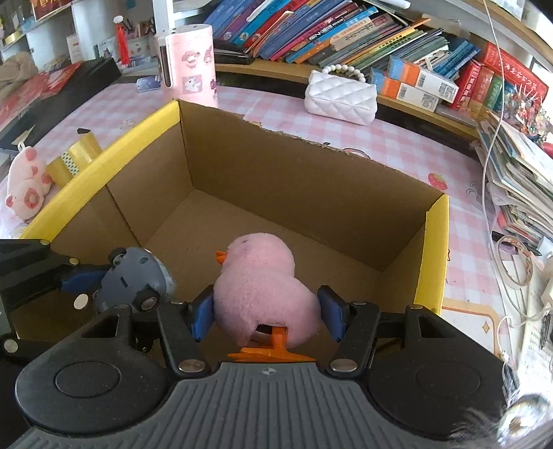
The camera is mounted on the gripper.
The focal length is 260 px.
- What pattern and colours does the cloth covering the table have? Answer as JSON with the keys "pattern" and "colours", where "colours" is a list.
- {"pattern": "checked", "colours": ["pink", "white"]}
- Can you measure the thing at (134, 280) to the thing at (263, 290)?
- 7.3 centimetres
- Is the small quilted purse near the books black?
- No, the small quilted purse is white.
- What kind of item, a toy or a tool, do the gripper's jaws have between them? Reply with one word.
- Toy
